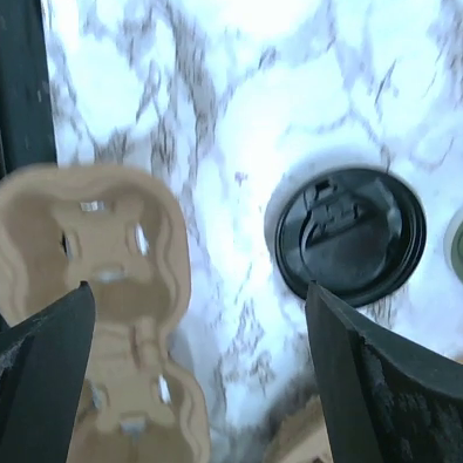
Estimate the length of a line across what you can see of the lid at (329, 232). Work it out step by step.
Real size ~ 9.2 cm
Edges: (278, 224), (424, 247)
Size in pixels = sqrt((424 - 278)**2 + (247 - 224)**2) = 148 px
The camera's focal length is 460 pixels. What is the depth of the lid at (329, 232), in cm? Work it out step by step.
Depth = focal length * real size / size in pixels = 460 * 9.2 / 148 = 28.6 cm
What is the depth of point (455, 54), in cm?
26.5
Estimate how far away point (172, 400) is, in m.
0.289
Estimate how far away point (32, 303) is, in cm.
25.4
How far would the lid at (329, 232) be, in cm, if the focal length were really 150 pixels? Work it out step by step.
Depth = focal length * real size / size in pixels = 150 * 9.2 / 148 = 9.3 cm
